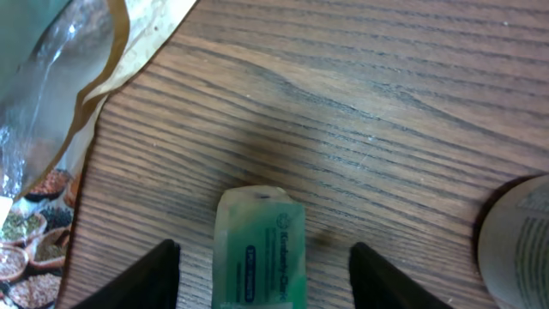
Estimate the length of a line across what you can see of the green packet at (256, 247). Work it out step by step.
Real span ≈ 2.4 cm
Edges: (214, 247), (304, 247)
Span in the image = 304 − 214 = 90 px
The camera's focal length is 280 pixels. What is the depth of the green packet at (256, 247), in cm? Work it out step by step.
Depth = focal length × real span / span in the image = 280 × 2.4 / 90 = 7.5 cm
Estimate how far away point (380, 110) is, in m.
0.124
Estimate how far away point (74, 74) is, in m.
0.105
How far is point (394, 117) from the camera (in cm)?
12.4
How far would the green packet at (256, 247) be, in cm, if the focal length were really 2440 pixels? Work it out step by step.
Depth = focal length × real span / span in the image = 2440 × 2.4 / 90 = 65.1 cm
